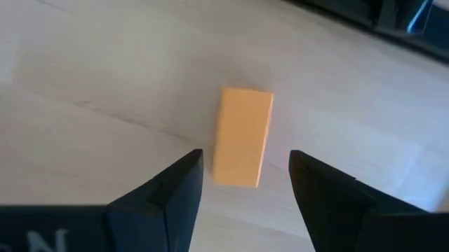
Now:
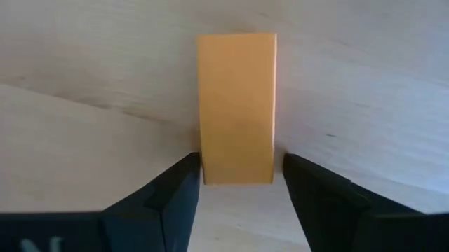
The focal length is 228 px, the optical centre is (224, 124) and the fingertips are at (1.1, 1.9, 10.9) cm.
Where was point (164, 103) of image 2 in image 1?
[190, 127]
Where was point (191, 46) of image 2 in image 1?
[214, 91]
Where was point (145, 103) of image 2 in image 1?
[177, 126]
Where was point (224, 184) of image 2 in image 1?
[227, 183]
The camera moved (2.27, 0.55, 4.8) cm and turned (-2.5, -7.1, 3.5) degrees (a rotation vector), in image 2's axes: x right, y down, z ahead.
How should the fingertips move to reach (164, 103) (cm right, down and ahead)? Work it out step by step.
Match in image 1: (190, 127)
Lens distortion: small
Without the rotation = (190, 127) rotated by (2.5, 7.1, -3.5) degrees = (218, 118)
Shift in x = 218 − 164 = 54 px
Pixels from centre = 218 − 224 = -6 px
Depth = (focal length × move right − pixels from centre × move ahead) / shift = (228 × 2.27 − (-6) × 4.8) / 54 = (517.56 − (-28.8)) / 54 = 546.36 / 54 = 10.1 cm
Right of the camera = (x − centre x) × depth / focal length = (164 − 224) × 10.1 / 228 = -2.7 cm
Down from the camera = (y − centre y) × depth / focal length = (103 − 124) × 10.1 / 228 = -0.9 cm
Offset = (right, down, depth) − fingertips = (-2.7, -0.9, 10.1) − (1.1, 1.9, 10.9) = (-3.8, -2.8, -0.8) cm
Would the fingertips close on that exact spot? no
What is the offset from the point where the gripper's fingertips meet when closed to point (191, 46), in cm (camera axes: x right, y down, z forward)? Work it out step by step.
Match in image 1: (214, 91)
Lens distortion: small
Without the rotation = (214, 91) rotated by (2.5, 7.1, -3.5) degrees = (240, 81)
Shift in x = 240 − 191 = 49 px
Pixels from centre = 240 − 224 = 16 px
Depth = (focal length × move right − pixels from centre × move ahead) / shift = (228 × 2.27 − 16 × 4.8) / 49 = (517.56 − 76.8) / 49 = 440.76 / 49 = 9.0 cm
Right of the camera = (x − centre x) × depth / focal length = (191 − 224) × 9.0 / 228 = -1.3 cm
Down from the camera = (y − centre y) × depth / focal length = (46 − 124) × 9.0 / 228 = -3.1 cm
Offset = (right, down, depth) − fingertips = (-1.3, -3.1, 9.0) − (1.1, 1.9, 10.9) = (-2.4, -5.0, -1.9) cm
Would the fingertips close on that exact spot? no
